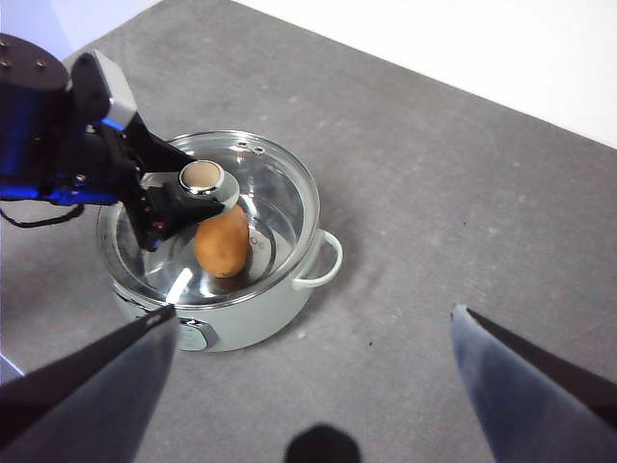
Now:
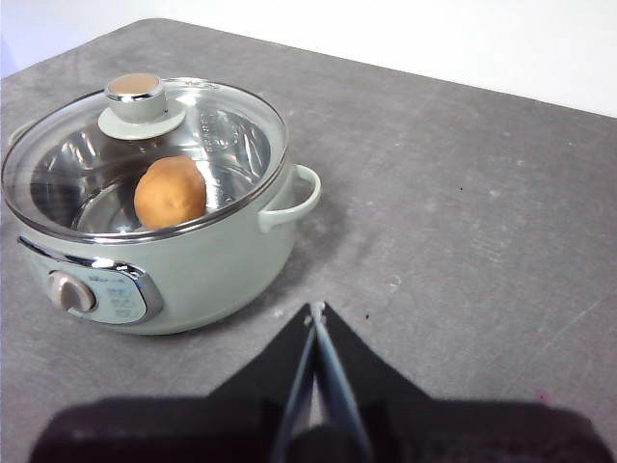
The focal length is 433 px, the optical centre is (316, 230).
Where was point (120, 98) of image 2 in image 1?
[190, 192]
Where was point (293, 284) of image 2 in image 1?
[314, 308]
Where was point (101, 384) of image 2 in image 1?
[170, 384]
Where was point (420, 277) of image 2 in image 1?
[417, 310]
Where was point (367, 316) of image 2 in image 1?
[371, 343]
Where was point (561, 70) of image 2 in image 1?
[579, 102]
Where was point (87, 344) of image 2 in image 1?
hidden
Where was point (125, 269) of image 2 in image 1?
[193, 323]
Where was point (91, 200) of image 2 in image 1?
hidden
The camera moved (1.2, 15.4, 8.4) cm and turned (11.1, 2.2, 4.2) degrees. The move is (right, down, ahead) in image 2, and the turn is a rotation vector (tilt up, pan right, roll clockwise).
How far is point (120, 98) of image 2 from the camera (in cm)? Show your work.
Same point in image 1: (190, 192)
Lens distortion: small
Without the rotation = (190, 192) rotated by (-11.1, -2.2, -4.2) degrees = (172, 286)
Shift in y = 286 - 98 = 188 px
Pixels from centre = 286 - 230 = 56 px
Depth = (focal length * move down - pixels from centre * move ahead) / shift = (433 * 15.4 - 56 * 8.4) / 188 = (6668.2 - 470.4) / 188 = 6197.8 / 188 = 33.0 cm
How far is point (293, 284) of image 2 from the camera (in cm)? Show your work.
Same point in image 1: (314, 308)
Lens distortion: small
Without the rotation = (314, 308) rotated by (-11.1, -2.2, -4.2) degrees = (306, 400)
Shift in y = 400 - 284 = 116 px
Pixels from centre = 400 - 230 = 170 px
Depth = (focal length * move down - pixels from centre * move ahead) / shift = (433 * 15.4 - 170 * 8.4) / 116 = (6668.2 - 1428) / 116 = 5240.2 / 116 = 45.2 cm
